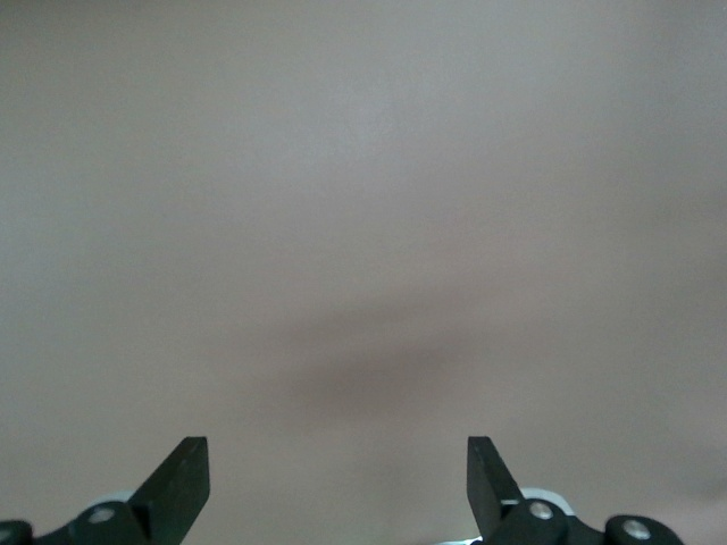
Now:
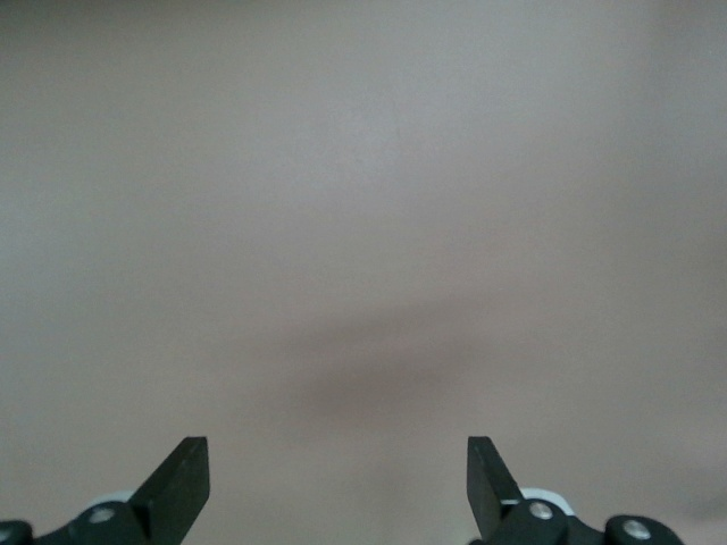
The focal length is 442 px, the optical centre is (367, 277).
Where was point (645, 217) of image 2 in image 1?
[655, 187]
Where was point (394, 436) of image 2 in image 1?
[396, 422]
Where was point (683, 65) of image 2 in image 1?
[695, 22]
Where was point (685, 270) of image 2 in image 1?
[697, 243]
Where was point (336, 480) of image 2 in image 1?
[337, 469]
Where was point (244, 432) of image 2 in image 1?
[241, 421]
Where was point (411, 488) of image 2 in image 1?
[415, 475]
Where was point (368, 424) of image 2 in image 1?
[369, 410]
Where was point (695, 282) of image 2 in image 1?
[707, 254]
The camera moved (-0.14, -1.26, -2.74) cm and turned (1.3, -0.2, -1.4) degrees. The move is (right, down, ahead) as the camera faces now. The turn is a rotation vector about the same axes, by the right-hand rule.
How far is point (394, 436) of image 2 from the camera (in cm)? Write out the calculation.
In image 1: (396, 422)
Lens distortion: small
Without the rotation = (396, 422) rotated by (-1.3, 0.2, 1.4) degrees = (394, 434)
Disparity in y = 434 - 436 = -2 px, too small to triangulate
Depth by eye ~ 64.0 cm
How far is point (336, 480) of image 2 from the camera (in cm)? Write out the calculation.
In image 1: (337, 469)
Lens distortion: small
Without the rotation = (337, 469) rotated by (-1.3, 0.2, 1.4) degrees = (333, 480)
Disparity in x = 333 - 336 = -3 px, too small to triangulate
Depth by eye ~ 65.1 cm
